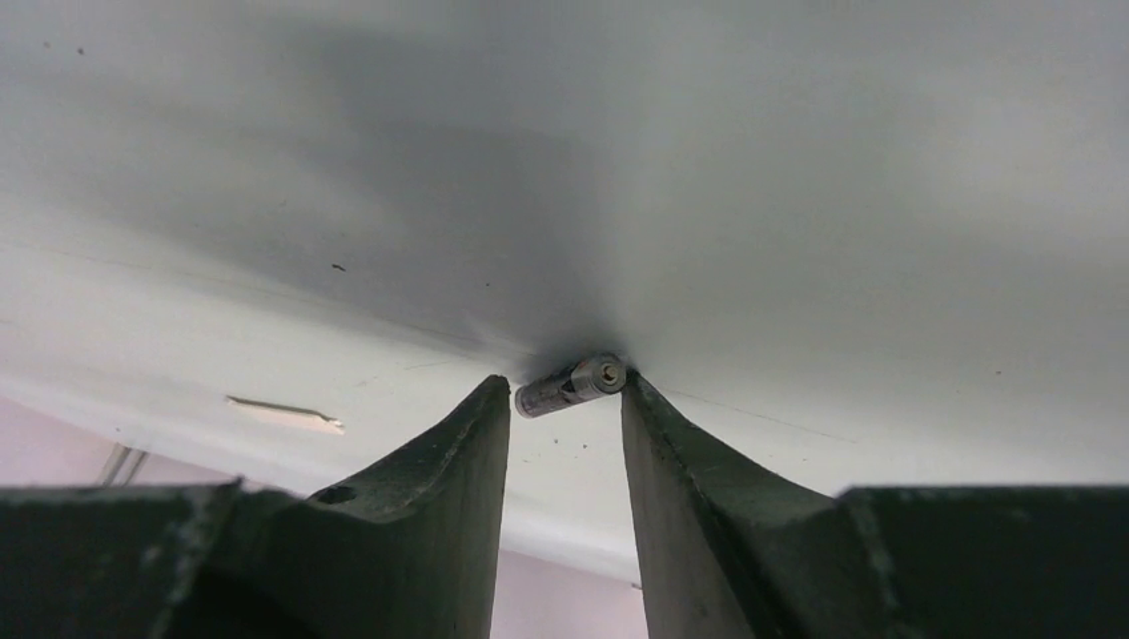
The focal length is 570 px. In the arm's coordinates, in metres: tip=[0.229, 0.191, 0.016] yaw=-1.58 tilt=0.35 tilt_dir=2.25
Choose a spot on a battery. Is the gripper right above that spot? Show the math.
Battery: pixel (594, 378)
Going straight down, the gripper lands at: (567, 387)
Error right in the image ~ 0.007 m
Error up in the image ~ 0.014 m
Image right, in the arm's axes = (cos(yaw), sin(yaw)) = (cos(-1.58), sin(-1.58)) = (-0.009, -1.000)
Image up, in the arm's axes = (-sin(yaw), cos(yaw)) = (1.000, -0.009)
Move = error right * image right + error up * image up = 0.007 * (-0.009, -1.000) + 0.014 * (1.000, -0.009) = (0.014, -0.007) m
Target = tip + move = (0.229, 0.191) + (0.014, -0.007) = (0.243, 0.184) m
Length of the move = sqrt(0.014**2 + (-0.007)**2) = 0.016 m
Lined up (within 0.02 m)? 0.016 < 0.02, so yes
